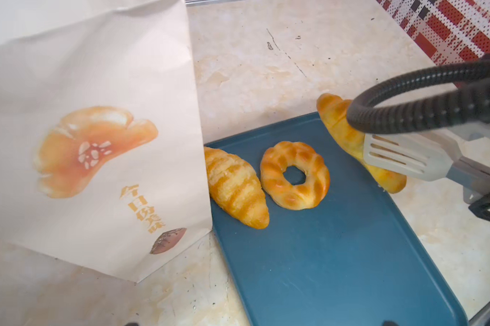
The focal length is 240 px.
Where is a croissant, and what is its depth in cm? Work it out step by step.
Position in the image: (330, 111)
Edges: (323, 93), (395, 192)
Apparent size = √((395 - 323)² + (192 - 93)²) = 122 px
Actual size ≈ 15.2 cm
Depth = focal length · actual size / apparent size = 240 · 15.2 / 122 = 29.9 cm
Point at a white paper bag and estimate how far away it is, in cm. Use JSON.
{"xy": [57, 155], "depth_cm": 10.3}
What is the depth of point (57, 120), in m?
0.09
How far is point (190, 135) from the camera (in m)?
0.15
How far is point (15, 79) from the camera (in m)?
0.07
